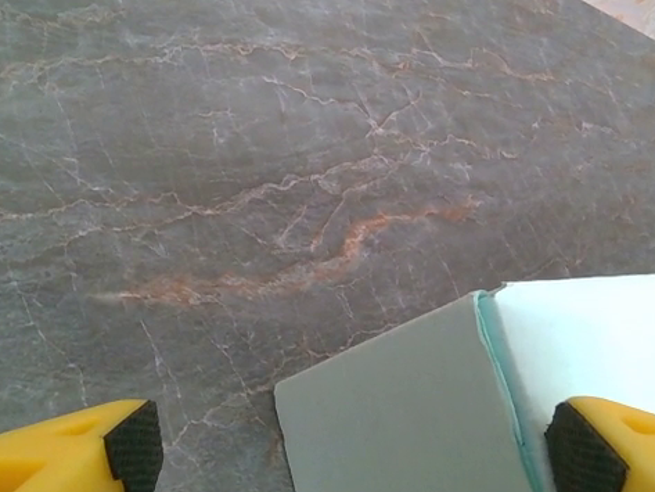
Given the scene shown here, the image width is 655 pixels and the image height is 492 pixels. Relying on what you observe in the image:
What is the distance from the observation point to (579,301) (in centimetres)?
11.4

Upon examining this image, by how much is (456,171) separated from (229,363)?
154 millimetres

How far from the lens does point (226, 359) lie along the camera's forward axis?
18.1 cm

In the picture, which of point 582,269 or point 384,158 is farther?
point 582,269

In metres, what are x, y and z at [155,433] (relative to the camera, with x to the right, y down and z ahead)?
(-0.030, 0.032, 0.096)

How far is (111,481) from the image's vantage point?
0.263ft

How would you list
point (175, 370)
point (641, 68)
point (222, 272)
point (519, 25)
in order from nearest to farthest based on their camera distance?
point (175, 370) < point (222, 272) < point (519, 25) < point (641, 68)

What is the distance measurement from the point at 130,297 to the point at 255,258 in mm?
46

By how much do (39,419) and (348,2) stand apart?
0.804 feet

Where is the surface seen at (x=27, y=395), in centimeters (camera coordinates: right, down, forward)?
(-8.2, 4.1, 15.2)

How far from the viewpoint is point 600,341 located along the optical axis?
0.111 meters

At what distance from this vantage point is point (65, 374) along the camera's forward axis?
15.8 cm

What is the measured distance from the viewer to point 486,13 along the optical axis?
35.6cm

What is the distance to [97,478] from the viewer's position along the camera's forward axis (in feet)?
0.250

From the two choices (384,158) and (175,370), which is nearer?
(175,370)

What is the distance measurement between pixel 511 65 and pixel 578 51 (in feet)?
0.301

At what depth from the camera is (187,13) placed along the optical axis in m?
0.235

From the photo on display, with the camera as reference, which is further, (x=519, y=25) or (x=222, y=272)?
(x=519, y=25)

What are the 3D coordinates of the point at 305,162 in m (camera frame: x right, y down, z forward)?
(-0.009, -0.035, 0.230)

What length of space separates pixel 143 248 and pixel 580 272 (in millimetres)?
221

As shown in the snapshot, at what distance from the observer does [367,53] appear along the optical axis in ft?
0.920

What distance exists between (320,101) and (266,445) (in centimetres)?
15.0

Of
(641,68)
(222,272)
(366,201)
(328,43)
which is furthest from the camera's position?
(641,68)
